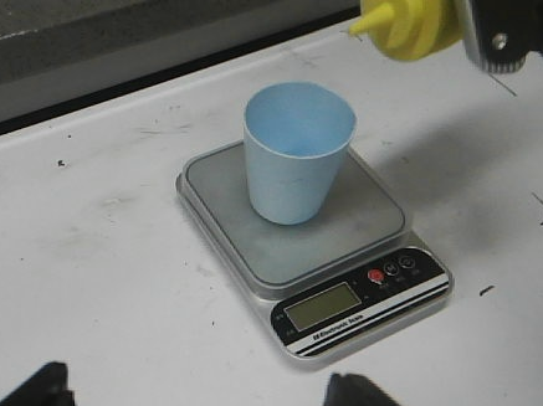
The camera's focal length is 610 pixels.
> Given a maximum jaw aperture of 97 millimetres, is the cup too wide to be grasped between the jaws? True or false?
False.
> Toward the cup, does the scale @ (332, 282) need to move up or down in the image?
Up.
